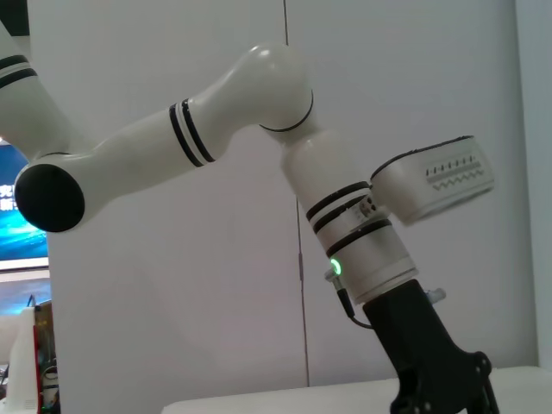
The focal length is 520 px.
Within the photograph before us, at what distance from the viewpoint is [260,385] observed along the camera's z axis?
83.6 centimetres

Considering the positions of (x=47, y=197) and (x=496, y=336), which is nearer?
(x=47, y=197)

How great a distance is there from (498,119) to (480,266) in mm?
233

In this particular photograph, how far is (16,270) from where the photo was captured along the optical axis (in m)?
4.379

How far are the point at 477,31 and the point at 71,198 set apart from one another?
65.9cm

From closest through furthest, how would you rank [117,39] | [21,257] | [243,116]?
[243,116] < [117,39] < [21,257]

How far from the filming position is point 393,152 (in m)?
0.817

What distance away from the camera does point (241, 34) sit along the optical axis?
789 millimetres

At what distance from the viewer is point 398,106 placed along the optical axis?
0.812m

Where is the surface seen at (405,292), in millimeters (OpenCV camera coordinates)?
(102, 69, 430)

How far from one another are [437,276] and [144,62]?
56.2 cm

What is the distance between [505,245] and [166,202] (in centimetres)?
53.9

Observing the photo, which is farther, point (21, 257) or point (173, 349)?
point (21, 257)

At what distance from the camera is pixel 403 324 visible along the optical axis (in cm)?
42.4

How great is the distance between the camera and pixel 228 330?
826 millimetres

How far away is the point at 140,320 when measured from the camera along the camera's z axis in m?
0.814

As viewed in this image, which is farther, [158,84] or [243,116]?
[158,84]

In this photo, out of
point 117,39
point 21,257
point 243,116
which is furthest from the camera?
point 21,257

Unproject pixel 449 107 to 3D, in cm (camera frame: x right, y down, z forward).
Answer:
(26.1, -15.7, 81.6)

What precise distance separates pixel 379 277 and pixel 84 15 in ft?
2.005

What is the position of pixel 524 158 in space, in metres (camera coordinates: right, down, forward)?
(0.382, -0.079, 0.829)

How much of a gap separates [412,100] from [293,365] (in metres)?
0.457

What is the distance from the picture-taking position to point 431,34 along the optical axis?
0.806 metres
